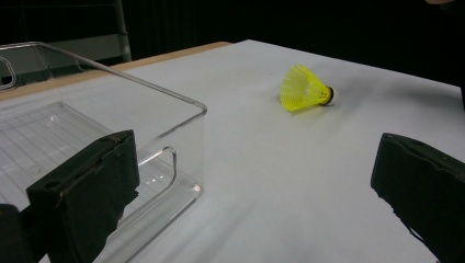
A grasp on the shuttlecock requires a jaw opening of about 60 mm.
